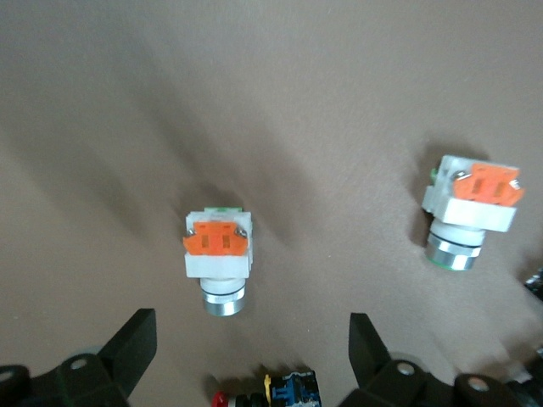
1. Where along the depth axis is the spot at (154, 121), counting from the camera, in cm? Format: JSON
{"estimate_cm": 19.4}
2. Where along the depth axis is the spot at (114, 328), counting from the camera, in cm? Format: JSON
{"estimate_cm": 23.6}
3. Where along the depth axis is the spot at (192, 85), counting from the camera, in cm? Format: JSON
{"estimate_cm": 18.7}
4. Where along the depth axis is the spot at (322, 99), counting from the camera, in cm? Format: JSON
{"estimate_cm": 18.8}
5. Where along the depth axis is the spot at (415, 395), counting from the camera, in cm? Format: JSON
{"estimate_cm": 9.3}
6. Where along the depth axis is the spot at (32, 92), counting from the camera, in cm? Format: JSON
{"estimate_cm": 19.0}
